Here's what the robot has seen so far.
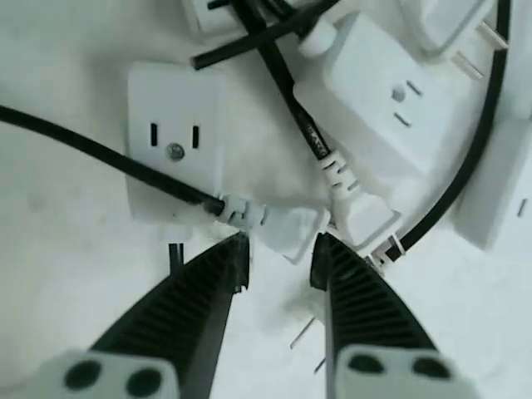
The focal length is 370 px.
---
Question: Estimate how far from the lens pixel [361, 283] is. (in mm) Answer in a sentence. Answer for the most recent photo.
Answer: Its depth is about 103 millimetres.

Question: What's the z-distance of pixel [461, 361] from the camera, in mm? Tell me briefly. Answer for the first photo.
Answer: Around 181 millimetres.

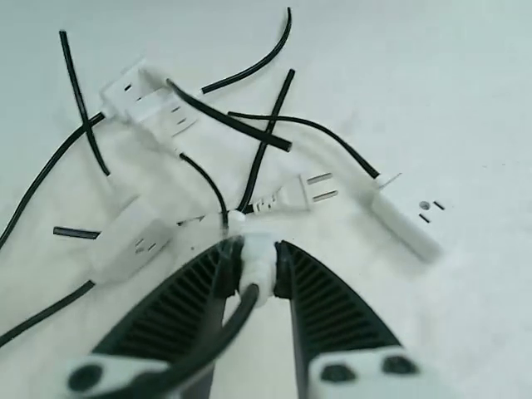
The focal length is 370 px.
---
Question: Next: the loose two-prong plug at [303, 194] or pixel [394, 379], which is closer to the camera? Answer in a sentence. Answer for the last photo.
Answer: Pixel [394, 379] is closest.

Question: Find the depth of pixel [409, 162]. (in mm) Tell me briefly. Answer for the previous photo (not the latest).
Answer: Roughly 117 millimetres from the viewpoint.

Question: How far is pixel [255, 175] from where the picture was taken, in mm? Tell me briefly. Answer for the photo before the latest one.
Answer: Roughly 136 millimetres from the viewpoint.

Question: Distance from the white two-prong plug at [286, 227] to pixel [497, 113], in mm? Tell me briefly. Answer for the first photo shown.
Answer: Estimated: 94 millimetres.

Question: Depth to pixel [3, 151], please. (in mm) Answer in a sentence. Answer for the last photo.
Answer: It's 300 millimetres away.

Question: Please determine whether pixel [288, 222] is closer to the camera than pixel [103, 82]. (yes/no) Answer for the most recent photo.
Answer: yes

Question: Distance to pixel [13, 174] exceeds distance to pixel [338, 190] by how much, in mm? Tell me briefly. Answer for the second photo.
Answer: Around 46 millimetres deeper.

